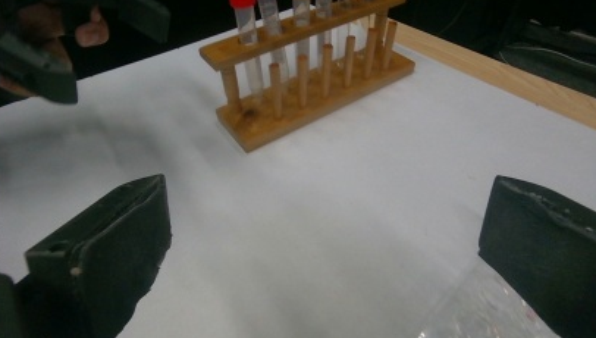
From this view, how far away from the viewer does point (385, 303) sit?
213 millimetres

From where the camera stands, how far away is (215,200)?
27.6 cm

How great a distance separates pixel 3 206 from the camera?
0.909 feet

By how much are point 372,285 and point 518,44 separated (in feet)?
6.413

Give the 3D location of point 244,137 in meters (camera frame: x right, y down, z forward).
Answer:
(-0.052, -0.031, 0.308)

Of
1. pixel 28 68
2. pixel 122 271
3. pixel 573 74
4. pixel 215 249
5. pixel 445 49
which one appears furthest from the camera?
pixel 573 74

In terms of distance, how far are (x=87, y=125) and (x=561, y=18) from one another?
7.341 feet

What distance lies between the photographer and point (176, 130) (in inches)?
13.47

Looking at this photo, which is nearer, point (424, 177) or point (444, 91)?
point (424, 177)

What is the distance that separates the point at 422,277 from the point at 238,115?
225 mm

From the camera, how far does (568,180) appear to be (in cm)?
27.8

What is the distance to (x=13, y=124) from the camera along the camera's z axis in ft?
1.173

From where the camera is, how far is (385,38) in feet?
1.159

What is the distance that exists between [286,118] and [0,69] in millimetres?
217

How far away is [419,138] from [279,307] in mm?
211

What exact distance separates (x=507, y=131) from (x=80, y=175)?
0.423 metres

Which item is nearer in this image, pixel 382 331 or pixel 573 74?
pixel 382 331

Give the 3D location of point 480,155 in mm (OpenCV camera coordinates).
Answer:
(172, -13, 303)

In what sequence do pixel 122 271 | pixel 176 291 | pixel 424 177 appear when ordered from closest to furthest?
1. pixel 122 271
2. pixel 176 291
3. pixel 424 177

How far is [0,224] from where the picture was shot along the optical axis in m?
0.264

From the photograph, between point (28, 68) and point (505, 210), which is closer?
point (505, 210)

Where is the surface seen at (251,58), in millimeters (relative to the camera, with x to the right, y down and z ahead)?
(-42, -101, 288)

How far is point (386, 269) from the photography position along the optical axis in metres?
0.229
